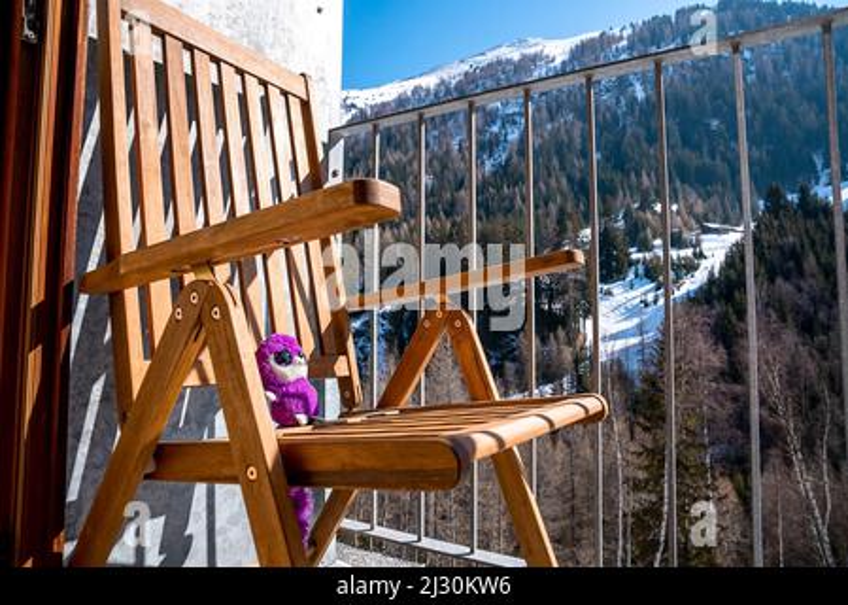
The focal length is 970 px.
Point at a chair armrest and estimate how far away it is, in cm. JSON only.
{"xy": [252, 233], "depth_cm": 102.5}
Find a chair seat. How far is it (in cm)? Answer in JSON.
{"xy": [390, 445], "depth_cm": 101.1}
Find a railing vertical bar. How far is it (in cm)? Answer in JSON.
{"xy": [748, 305], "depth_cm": 164.6}
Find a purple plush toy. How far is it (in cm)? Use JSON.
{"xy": [289, 401], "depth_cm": 145.5}
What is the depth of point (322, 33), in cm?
205.0
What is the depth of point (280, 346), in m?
1.472
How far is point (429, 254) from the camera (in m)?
2.173
